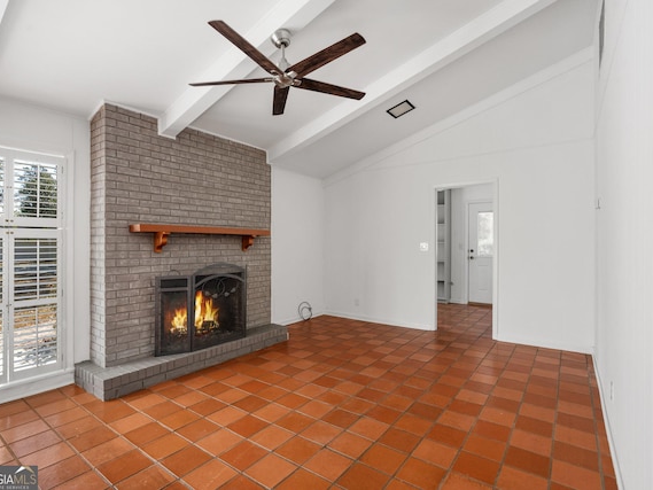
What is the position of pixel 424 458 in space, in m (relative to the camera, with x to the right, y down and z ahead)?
(0.60, 1.30, 2.14)

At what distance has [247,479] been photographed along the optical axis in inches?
77.8

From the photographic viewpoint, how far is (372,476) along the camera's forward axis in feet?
6.49

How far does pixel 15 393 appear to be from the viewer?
3055 millimetres

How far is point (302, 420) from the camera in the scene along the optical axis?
8.53ft

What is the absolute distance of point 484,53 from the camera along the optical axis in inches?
144

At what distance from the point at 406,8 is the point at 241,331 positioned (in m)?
3.72

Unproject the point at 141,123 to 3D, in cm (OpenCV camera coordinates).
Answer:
(-186, -123, 358)

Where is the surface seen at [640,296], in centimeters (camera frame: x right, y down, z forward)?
(135, 22, 149)

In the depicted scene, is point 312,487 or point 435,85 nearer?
point 312,487

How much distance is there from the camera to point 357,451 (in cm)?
221

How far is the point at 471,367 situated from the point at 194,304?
3016 mm

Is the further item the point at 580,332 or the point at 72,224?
the point at 580,332

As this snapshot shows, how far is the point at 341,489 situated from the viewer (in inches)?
74.1

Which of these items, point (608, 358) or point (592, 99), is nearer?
point (608, 358)

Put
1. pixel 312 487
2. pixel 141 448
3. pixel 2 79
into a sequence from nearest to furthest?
pixel 312 487 → pixel 141 448 → pixel 2 79

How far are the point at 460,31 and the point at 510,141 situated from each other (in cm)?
179

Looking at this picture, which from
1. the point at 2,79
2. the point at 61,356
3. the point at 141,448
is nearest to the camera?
the point at 141,448

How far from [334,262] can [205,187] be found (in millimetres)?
2745

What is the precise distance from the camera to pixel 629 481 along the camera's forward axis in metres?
1.66

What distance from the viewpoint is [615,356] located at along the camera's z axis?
221cm

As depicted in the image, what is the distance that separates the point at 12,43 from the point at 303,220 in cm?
400

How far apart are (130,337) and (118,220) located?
44.9 inches
